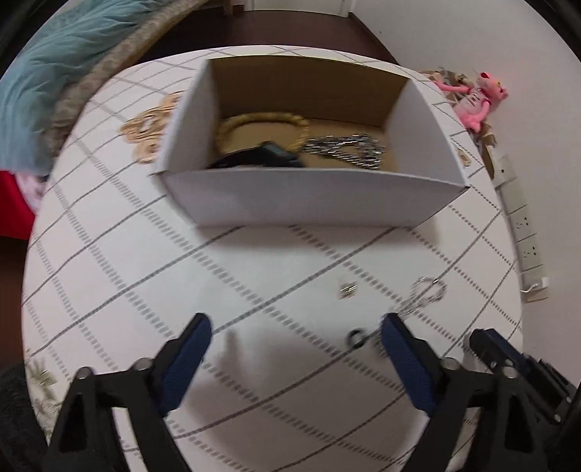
Could you estimate how far the point at column 328, row 427 is from the camera?
[1] 3.3 centimetres [2] 1.7 centimetres [3] 12.0 centimetres [4] 6.3 centimetres
[3]
Which is closer to where the photo was taken from, the point at column 386, row 372 or the point at column 239, row 53?
[1] the point at column 386, row 372 [2] the point at column 239, row 53
[1]
i need the depth for the point at column 262, row 415
[1] 27.8 centimetres [2] 12.1 centimetres [3] 18.3 centimetres [4] 42.2 centimetres
[2]
